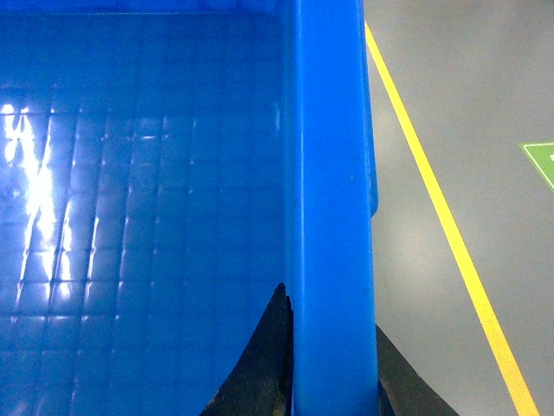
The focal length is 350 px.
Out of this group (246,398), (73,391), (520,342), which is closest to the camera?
(246,398)

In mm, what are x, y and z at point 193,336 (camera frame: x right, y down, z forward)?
(-57, 77, 216)

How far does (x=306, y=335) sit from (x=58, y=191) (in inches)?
9.47

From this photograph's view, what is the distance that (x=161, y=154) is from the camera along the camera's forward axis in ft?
0.805

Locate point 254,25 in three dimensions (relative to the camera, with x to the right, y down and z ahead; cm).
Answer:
(-2.3, -14.7, 26.9)

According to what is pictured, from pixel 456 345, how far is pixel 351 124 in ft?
4.092

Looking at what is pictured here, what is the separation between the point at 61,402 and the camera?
20.8 centimetres

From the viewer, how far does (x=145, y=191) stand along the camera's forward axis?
0.784 ft

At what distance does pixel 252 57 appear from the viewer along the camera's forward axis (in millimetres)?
263

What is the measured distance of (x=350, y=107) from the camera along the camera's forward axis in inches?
3.01

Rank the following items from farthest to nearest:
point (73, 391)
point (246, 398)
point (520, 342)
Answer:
point (520, 342) → point (73, 391) → point (246, 398)

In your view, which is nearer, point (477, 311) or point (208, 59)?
point (208, 59)

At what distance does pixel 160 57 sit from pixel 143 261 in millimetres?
155

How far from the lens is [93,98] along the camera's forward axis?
0.257 meters

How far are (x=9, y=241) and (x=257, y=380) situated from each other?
24.9cm

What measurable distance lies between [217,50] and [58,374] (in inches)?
9.70

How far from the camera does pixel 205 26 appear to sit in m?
0.269

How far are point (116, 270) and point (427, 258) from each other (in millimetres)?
1204

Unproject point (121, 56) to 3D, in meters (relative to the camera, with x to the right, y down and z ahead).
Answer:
(-0.124, -0.121, 0.264)

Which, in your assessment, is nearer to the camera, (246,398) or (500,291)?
(246,398)

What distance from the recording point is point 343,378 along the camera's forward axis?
66mm

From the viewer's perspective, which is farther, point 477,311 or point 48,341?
point 477,311

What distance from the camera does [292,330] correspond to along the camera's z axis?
0.072 metres
